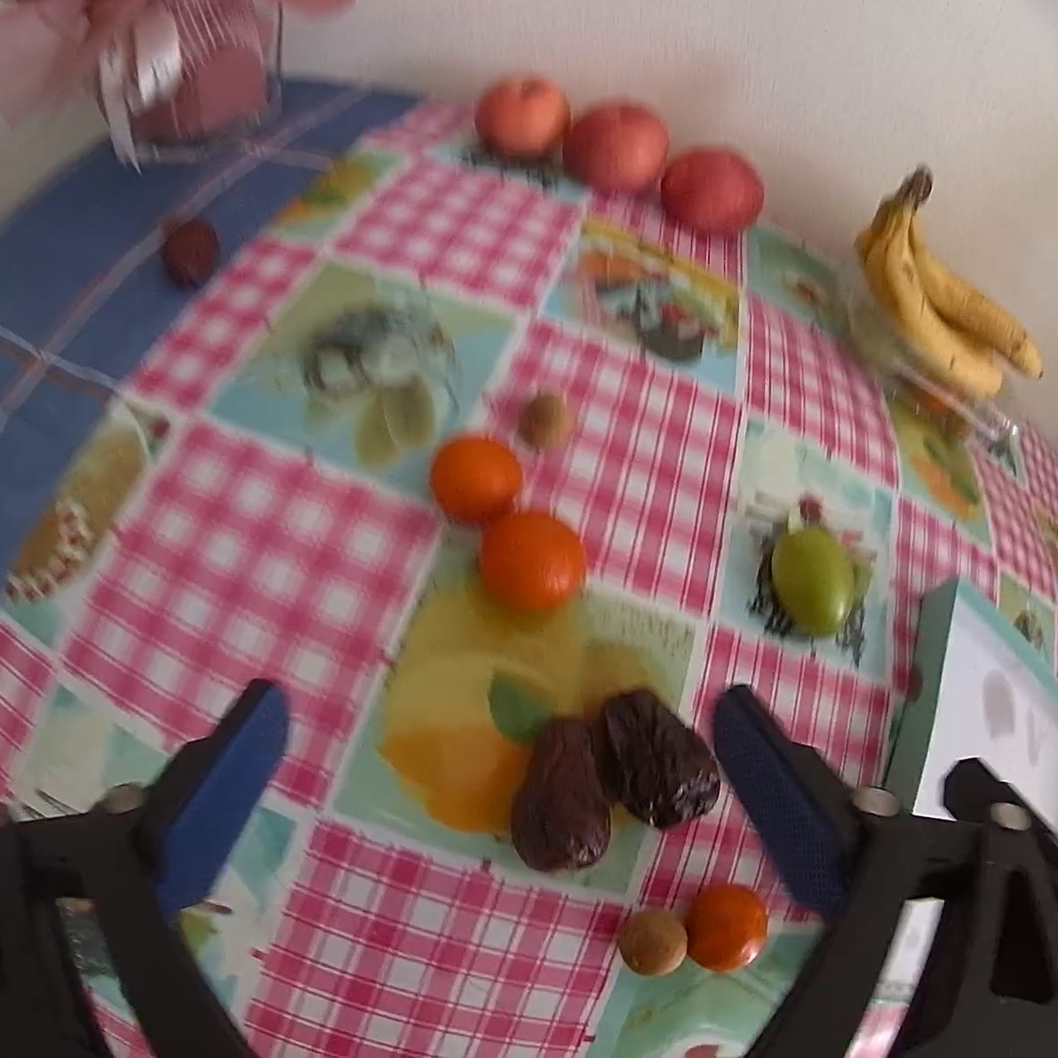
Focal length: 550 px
If you subtract the horizontal image position of the tangerine at x=473, y=478 from that of the small brown fruit at x=651, y=939, measured from the left edge, is the result positive?
a) no b) yes
-> b
If the photo is rotated 90 degrees clockwise, which ends up farther right: the small brown fruit at x=651, y=939 or the tangerine at x=473, y=478?
a) the tangerine b) the small brown fruit
-> a
Reading the scene left to right like a line of text, which comes first, the small brown fruit at x=651, y=939 or the tangerine at x=473, y=478?
a) the tangerine b) the small brown fruit
-> a
